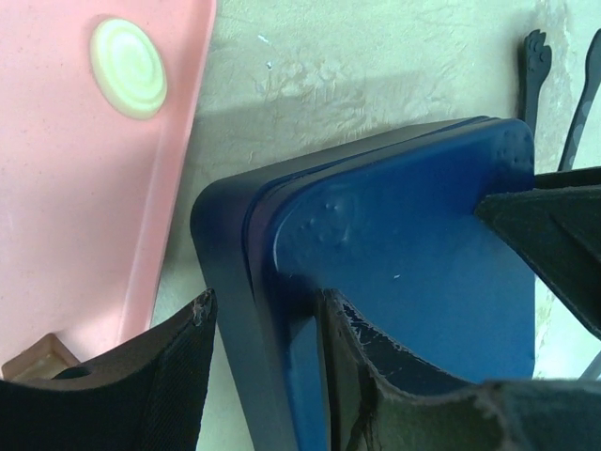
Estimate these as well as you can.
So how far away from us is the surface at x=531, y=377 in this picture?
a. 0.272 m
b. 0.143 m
a
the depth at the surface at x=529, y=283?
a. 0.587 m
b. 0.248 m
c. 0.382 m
b
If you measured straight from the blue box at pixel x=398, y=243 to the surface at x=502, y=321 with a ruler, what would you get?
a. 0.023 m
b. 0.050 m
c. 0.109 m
c
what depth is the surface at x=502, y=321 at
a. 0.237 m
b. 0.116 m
a
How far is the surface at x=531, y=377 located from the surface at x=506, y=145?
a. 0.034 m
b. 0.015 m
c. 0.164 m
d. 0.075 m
c
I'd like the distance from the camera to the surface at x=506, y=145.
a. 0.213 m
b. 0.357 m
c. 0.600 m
a
